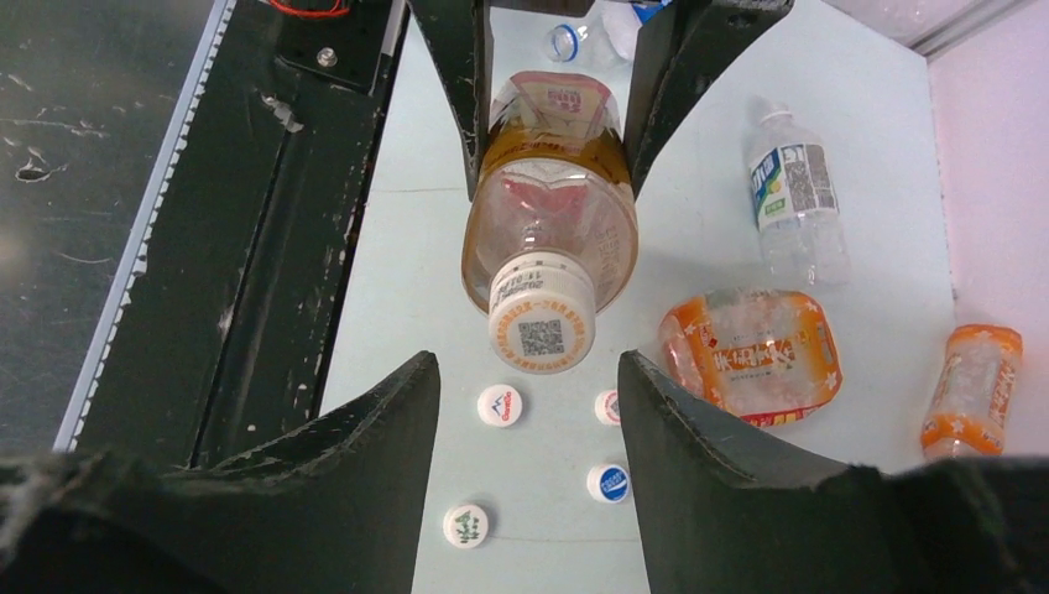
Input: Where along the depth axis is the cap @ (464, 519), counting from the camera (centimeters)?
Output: 36.5 cm
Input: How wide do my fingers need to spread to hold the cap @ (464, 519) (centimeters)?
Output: 3.1 cm
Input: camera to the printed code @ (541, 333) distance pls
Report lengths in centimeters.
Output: 14.4 cm
